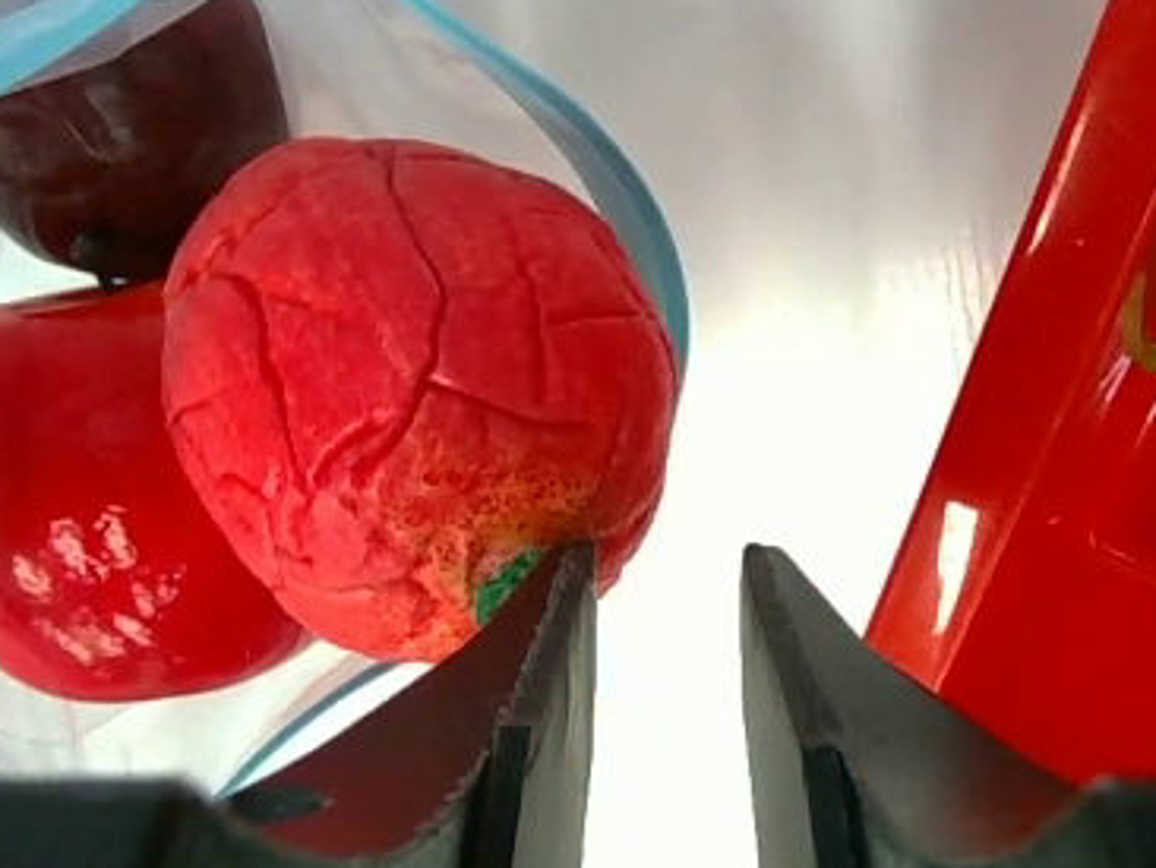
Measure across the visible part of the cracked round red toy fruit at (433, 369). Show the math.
Actual size ≈ 5.6 cm
Endpoints: (190, 473), (637, 283)
Apparent size = √((637 − 190)² + (473 − 283)²) = 486 px
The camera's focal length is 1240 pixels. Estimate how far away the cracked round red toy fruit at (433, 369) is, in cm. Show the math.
Depth = focal length × actual size ÷ apparent size = 1240 × 5.6 ÷ 486 = 14.3 cm
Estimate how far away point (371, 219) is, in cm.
13.8
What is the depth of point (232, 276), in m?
0.14
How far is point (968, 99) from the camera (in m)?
0.22
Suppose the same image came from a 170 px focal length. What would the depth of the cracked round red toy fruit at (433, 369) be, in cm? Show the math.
Depth = focal length × actual size ÷ apparent size = 170 × 5.6 ÷ 486 = 2.0 cm
